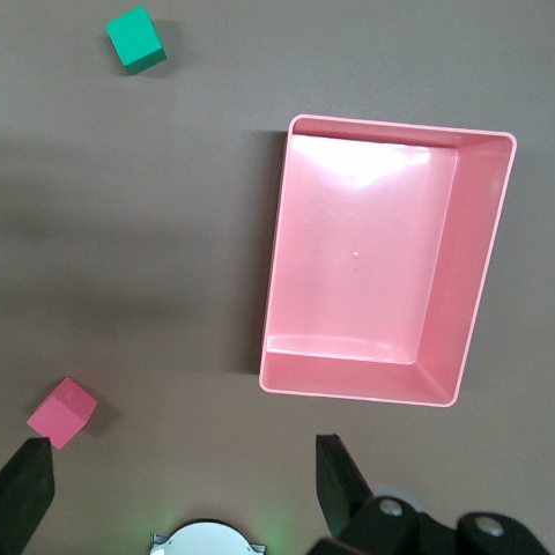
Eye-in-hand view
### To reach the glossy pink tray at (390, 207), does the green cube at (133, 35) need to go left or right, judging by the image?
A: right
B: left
A

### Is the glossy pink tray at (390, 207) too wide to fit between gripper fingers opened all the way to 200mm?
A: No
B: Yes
B

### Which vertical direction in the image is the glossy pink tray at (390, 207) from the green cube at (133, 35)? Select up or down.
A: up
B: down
B

